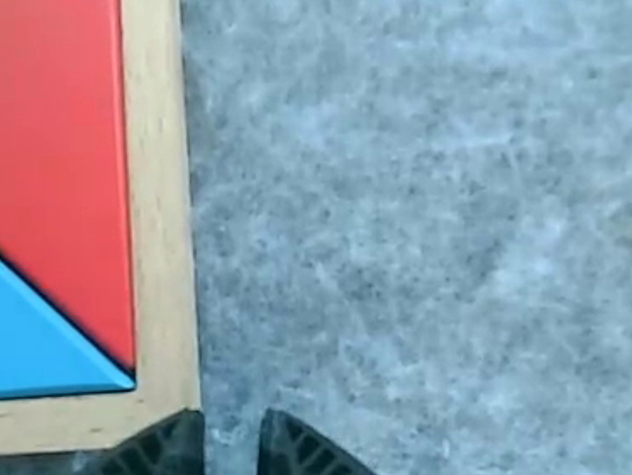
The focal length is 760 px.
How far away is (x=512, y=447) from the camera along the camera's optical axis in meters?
0.14

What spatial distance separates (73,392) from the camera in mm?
131

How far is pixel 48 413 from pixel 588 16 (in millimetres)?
122

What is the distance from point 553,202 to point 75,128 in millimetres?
88

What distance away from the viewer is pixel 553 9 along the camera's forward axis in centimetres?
15.0

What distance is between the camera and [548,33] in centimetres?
14.9

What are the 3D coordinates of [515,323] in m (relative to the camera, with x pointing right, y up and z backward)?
(0.036, -0.015, -0.139)

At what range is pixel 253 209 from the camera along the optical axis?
0.14 meters

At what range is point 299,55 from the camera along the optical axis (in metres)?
0.15

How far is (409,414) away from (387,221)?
0.04 metres

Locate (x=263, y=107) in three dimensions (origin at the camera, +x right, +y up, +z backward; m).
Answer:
(-0.010, 0.025, -0.148)

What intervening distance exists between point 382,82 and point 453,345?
0.05m

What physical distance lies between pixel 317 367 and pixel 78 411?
1.72 inches

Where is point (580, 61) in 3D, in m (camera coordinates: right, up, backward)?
(0.048, 0.032, -0.148)

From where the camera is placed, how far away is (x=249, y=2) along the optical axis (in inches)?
5.99

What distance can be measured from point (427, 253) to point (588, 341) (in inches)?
1.25

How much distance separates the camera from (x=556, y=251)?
0.464 ft

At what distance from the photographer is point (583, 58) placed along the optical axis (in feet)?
0.48
